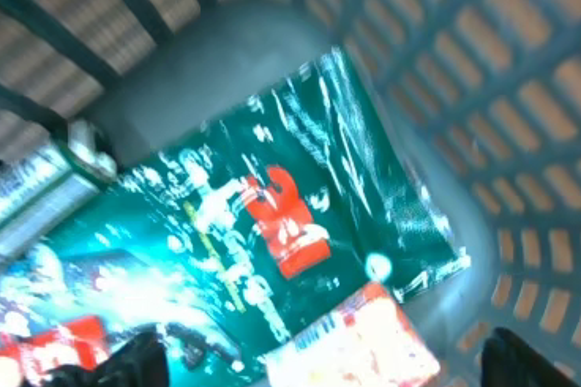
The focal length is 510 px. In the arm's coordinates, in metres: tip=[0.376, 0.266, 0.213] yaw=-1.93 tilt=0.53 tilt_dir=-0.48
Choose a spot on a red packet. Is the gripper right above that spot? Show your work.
Red packet: pixel (356, 364)
Going straight down, the gripper lands at: (299, 264)
Gap right in the image ~ 0.028 m
Gap up in the image ~ -0.047 m
Image right, in the arm's axes = (cos(yaw), sin(yaw)) = (cos(-1.93), sin(-1.93)) = (-0.352, -0.936)
Image up, in the arm's axes = (-sin(yaw), cos(yaw)) = (0.936, -0.352)
Move = gap right * image right + gap up * image up = 0.028 * (-0.352, -0.936) + (-0.047) * (0.936, -0.352) = (-0.054, -0.010) m
Target = tip + move = (0.376, 0.266) + (-0.054, -0.010) = (0.322, 0.256) m
Length of the move = sqrt((-0.054)**2 + (-0.010)**2) = 0.055 m
Lined up (within 0.02 m)? 0.055 >= 0.02, so no
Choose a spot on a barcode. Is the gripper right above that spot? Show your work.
Barcode: pixel (324, 326)
Going straight down, the gripper lands at: (299, 264)
Gap right in the image ~ 0.012 m
Gap up in the image ~ -0.030 m
Image right, in the arm's axes = (cos(yaw), sin(yaw)) = (cos(-1.93), sin(-1.93)) = (-0.352, -0.936)
Image up, in the arm's axes = (-sin(yaw), cos(yaw)) = (0.936, -0.352)
Move = gap right * image right + gap up * image up = 0.012 * (-0.352, -0.936) + (-0.030) * (0.936, -0.352) = (-0.032, -0.001) m
Target = tip + move = (0.376, 0.266) + (-0.032, -0.001) = (0.344, 0.265) m
Length of the move = sqrt((-0.032)**2 + (-0.001)**2) = 0.032 m
Lined up (within 0.02 m)? 0.032 >= 0.02, so no
